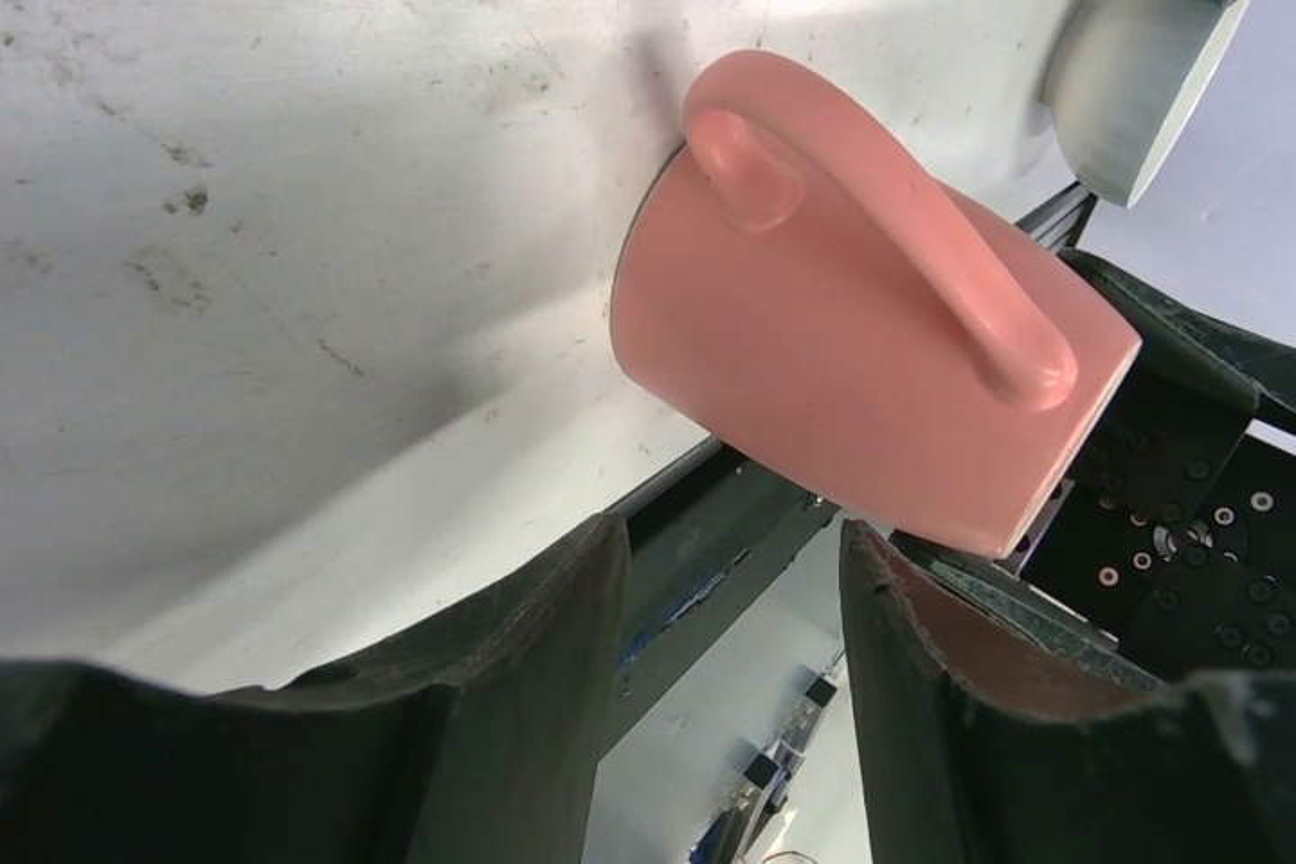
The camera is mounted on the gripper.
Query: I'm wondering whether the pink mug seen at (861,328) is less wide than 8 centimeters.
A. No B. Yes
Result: A.
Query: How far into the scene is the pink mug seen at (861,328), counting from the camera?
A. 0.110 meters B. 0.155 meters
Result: B.
